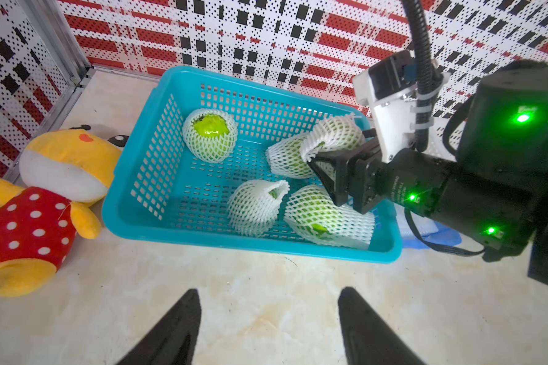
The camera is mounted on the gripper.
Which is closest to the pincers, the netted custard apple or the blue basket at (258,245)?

the blue basket

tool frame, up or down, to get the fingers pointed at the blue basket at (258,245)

down

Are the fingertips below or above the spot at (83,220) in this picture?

below

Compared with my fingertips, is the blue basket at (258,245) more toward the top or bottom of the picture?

top

